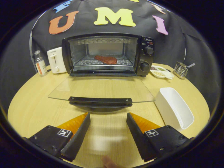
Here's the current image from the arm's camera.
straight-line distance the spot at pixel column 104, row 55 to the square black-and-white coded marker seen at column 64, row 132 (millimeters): 475
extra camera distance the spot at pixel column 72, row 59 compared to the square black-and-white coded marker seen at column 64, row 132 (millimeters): 198
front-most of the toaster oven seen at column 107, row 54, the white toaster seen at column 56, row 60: white toaster
